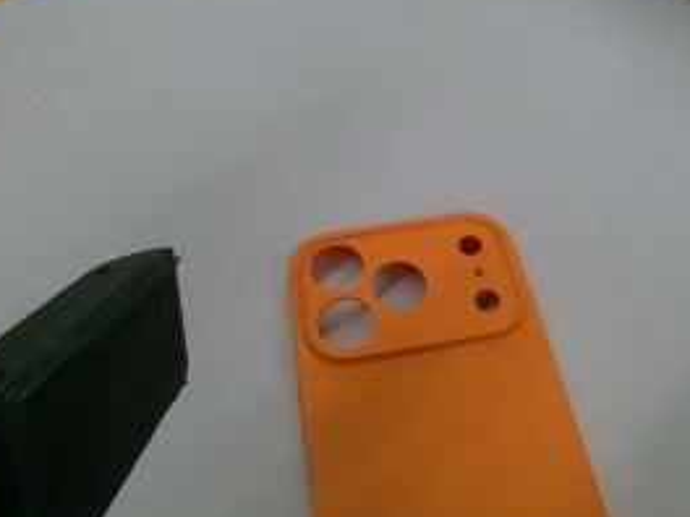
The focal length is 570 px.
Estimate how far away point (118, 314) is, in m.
0.073
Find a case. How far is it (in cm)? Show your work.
Position in the image: (427, 403)
Opposite edges: (302, 408), (561, 377)
Size in pixels = sqrt((561 - 302)^2 + (408 - 377)^2) = 261 px
True size ≈ 7.5 cm
Distance = focal length * true size / size in pixels = 570 * 7.5 / 261 = 16.4 cm
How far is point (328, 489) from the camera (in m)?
0.148
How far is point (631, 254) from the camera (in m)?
0.200
